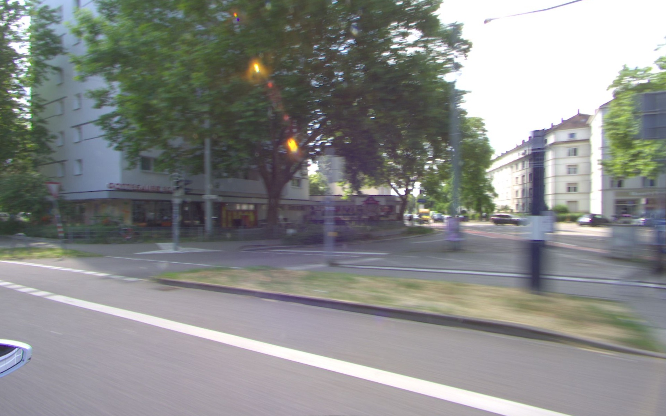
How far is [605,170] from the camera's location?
138 feet

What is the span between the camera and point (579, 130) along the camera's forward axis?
58.8 meters

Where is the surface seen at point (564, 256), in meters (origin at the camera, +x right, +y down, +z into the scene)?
(7.52, 1.32, 11.09)

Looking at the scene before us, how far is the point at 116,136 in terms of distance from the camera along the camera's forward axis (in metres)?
22.0

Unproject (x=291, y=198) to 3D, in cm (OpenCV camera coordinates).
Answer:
(-565, -198, 4554)

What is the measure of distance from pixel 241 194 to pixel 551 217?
34.8 m

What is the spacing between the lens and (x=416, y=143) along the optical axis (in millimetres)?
16585

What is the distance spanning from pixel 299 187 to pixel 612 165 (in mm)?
38813

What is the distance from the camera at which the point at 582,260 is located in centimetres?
994

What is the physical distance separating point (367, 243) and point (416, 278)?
40.9ft

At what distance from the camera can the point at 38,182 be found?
69.7ft

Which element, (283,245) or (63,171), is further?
(63,171)

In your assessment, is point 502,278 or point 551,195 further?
point 502,278

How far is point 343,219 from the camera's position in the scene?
48.7 metres

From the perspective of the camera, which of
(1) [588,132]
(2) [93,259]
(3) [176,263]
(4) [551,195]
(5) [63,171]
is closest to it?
(4) [551,195]

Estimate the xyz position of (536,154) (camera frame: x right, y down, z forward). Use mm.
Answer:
(3533, -1005, 5919)

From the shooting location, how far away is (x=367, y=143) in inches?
913

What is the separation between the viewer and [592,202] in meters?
56.7

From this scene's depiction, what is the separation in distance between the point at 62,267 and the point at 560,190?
69.2 metres

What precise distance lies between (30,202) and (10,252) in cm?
806

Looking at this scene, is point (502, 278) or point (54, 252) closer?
point (502, 278)

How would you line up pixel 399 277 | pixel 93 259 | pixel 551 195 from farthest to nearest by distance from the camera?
1. pixel 93 259
2. pixel 399 277
3. pixel 551 195

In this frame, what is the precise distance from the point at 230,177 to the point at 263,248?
23090 mm
